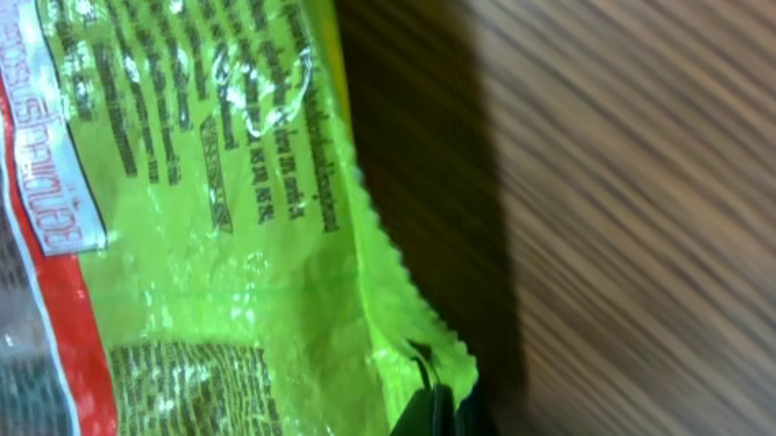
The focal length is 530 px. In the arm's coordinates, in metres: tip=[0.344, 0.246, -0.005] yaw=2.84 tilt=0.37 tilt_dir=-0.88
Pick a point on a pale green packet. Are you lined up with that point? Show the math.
Pale green packet: pixel (243, 323)
Spot straight below the gripper: (455, 397)
Error right in the image ≈ -0.048 m
Error up in the image ≈ 0.008 m
Image right, in the arm's axes = (cos(yaw), sin(yaw)) = (cos(2.84), sin(2.84)) = (-0.955, 0.297)
Image up, in the arm's axes = (-sin(yaw), cos(yaw)) = (-0.297, -0.955)
Move = error right · image right + error up · image up = -0.048 · (-0.955, 0.297) + 0.008 · (-0.297, -0.955) = (0.043, -0.022) m
New position = tip + move = (0.344, 0.246) + (0.043, -0.022) = (0.387, 0.224) m
Length of the move = √(0.043² + (-0.022)²) = 0.048 m
Lined up (within 0.02 m)? 0.048 ≥ 0.02, so no
